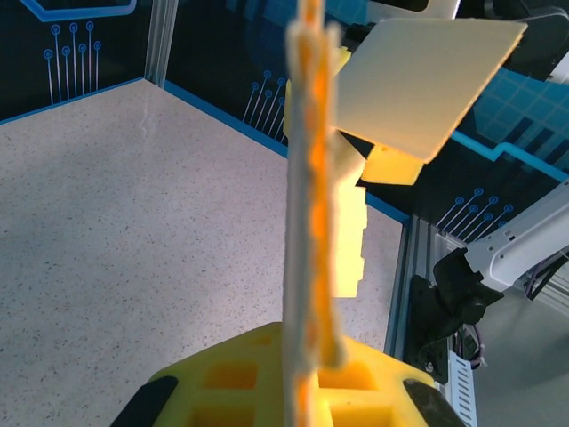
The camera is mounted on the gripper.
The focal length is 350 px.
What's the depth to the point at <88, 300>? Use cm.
40.9 cm
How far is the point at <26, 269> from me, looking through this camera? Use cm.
40.7 cm
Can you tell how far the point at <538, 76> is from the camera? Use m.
0.279 m
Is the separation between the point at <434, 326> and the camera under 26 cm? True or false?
False
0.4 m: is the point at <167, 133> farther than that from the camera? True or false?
True
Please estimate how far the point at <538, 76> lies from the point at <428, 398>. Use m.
0.321 m
